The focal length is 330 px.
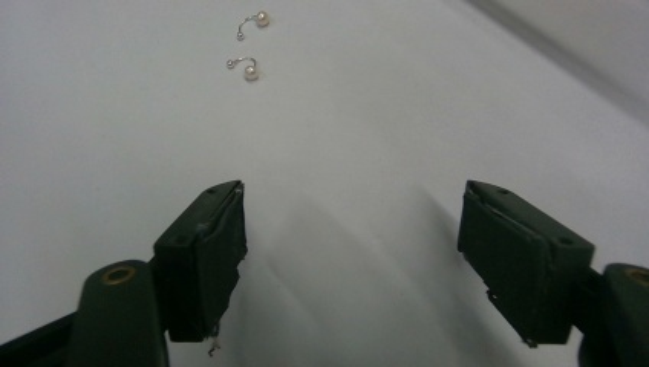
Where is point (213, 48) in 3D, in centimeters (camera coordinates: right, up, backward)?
(-5.1, 6.3, -15.4)

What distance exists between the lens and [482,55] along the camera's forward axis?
14.3cm

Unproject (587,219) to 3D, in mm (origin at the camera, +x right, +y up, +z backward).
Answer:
(95, -13, -119)

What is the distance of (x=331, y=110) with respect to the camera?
0.457 ft

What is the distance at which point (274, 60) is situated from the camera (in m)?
0.149

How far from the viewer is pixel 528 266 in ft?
0.224

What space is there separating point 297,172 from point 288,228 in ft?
0.074

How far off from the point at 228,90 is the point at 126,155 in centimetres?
5.1

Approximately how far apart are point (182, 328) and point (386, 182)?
85mm

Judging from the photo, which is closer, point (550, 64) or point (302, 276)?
point (302, 276)

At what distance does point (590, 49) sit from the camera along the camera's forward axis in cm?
14.0

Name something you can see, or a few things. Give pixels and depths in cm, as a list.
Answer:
- pale grey mat (368, 115): 13.8 cm

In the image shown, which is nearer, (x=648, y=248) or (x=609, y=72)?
(x=648, y=248)

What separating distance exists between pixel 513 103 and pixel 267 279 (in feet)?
0.393

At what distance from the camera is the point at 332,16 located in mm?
156

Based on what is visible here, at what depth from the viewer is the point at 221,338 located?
4.47 inches

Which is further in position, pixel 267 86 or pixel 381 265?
pixel 267 86

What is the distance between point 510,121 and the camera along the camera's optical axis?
0.133 m
